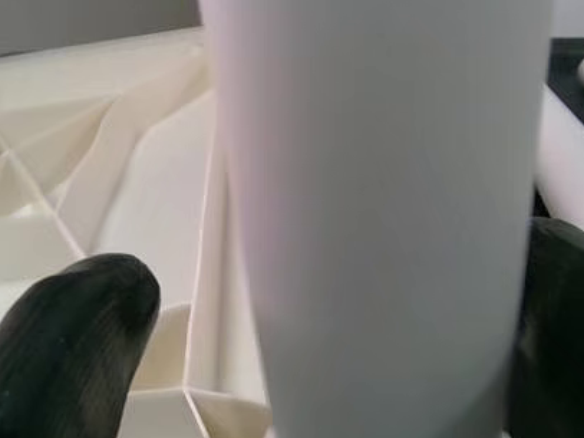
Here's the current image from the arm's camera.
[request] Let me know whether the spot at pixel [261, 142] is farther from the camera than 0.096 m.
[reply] No
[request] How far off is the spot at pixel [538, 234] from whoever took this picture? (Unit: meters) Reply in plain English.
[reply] The camera is 0.085 m from the spot at pixel [538, 234].
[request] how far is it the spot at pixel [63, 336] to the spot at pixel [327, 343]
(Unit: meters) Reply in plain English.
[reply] Just about 0.031 m.
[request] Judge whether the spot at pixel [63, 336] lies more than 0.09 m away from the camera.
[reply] No
